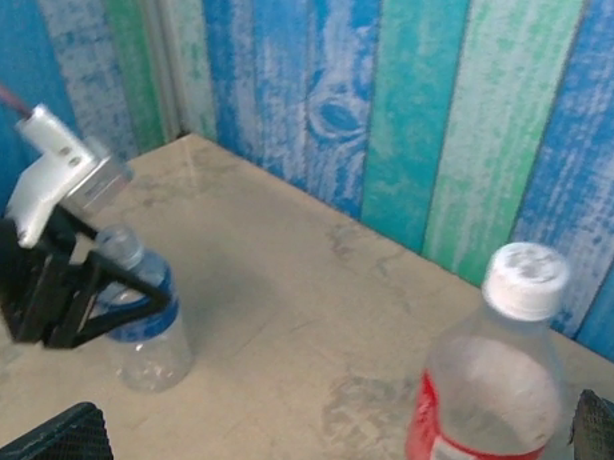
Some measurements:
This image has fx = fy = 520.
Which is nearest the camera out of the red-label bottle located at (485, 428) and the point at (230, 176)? red-label bottle located at (485, 428)
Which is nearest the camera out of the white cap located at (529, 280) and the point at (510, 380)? white cap located at (529, 280)
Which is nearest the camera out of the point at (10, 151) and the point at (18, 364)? point at (18, 364)
